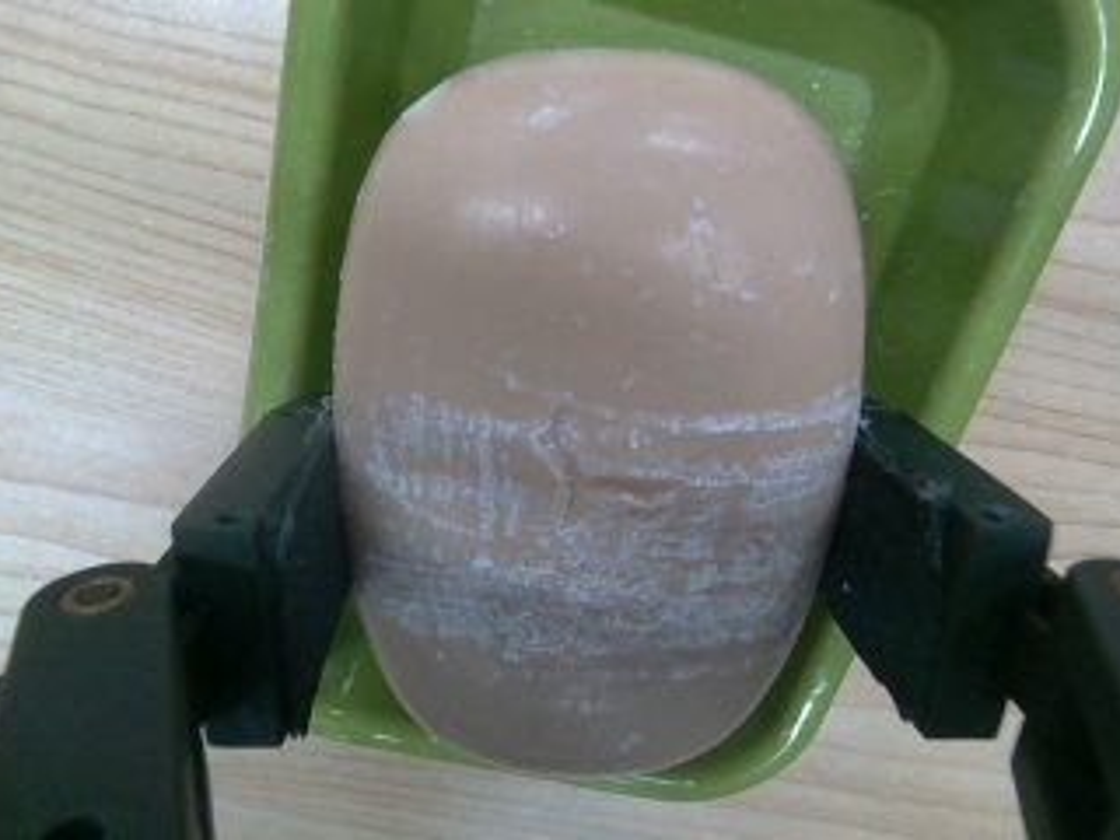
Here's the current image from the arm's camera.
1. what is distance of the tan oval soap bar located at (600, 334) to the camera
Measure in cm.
6.7 cm
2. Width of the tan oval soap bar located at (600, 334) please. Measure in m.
0.054 m
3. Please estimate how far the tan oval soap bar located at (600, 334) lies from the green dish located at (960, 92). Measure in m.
0.077 m
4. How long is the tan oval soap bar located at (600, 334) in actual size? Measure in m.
0.075 m
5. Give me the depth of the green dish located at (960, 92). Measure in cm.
10.6 cm
